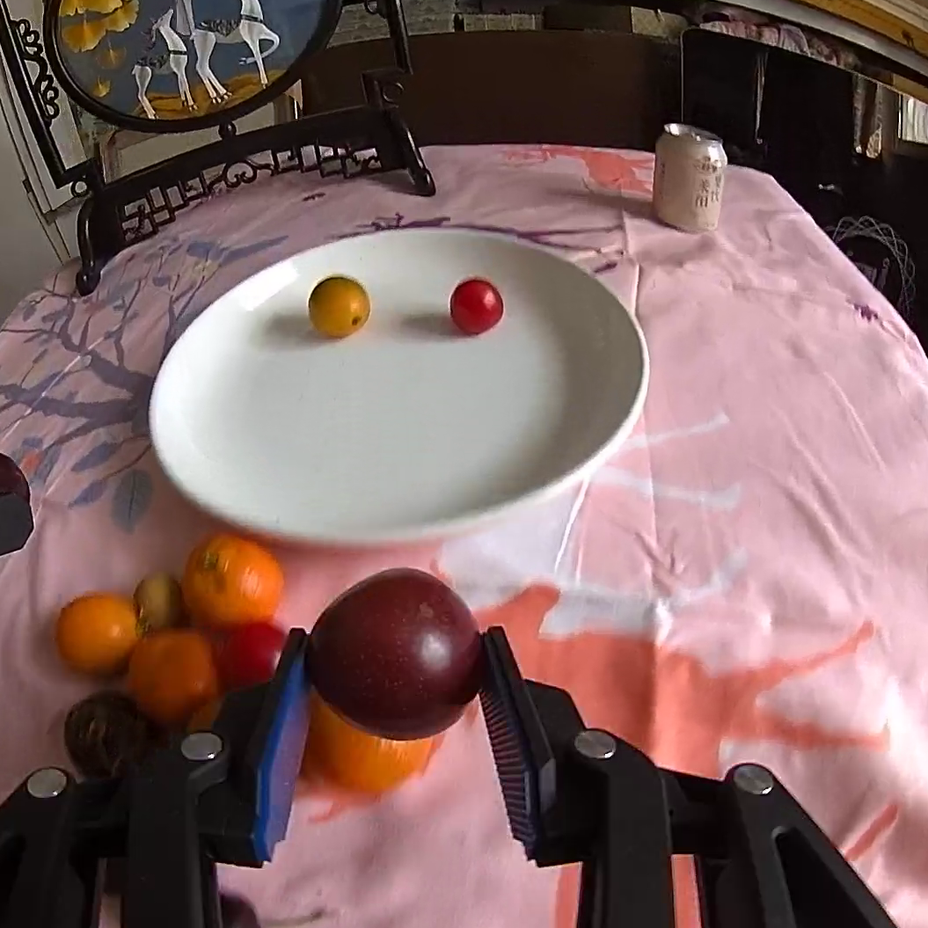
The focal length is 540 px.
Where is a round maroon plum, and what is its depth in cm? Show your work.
Location: (396, 648)
Opposite edges: (336, 599), (462, 711)
Span in pixels = √((462 − 336)² + (711 − 599)²) = 169 px
Real span ≈ 3.6 cm
Distance = focal length × real span / span in pixels = 540 × 3.6 / 169 = 11.5 cm
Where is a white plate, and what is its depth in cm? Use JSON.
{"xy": [405, 430], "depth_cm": 26.1}
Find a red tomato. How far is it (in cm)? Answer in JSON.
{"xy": [474, 307], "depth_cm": 28.1}
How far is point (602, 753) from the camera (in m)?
0.071
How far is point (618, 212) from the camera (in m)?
0.407
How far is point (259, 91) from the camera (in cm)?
42.3
